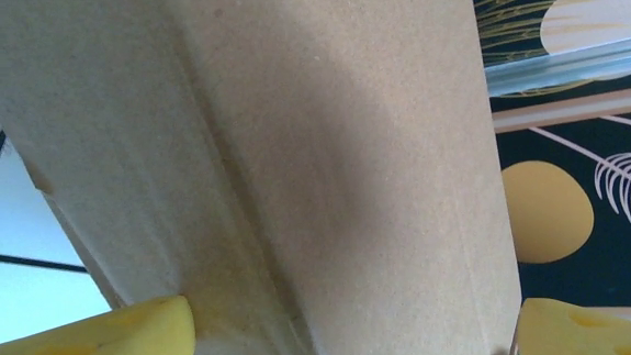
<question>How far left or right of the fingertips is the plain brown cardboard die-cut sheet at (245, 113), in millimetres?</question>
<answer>The lateral shift required before the jaws line up with the plain brown cardboard die-cut sheet at (245, 113) is 20 millimetres left.</answer>
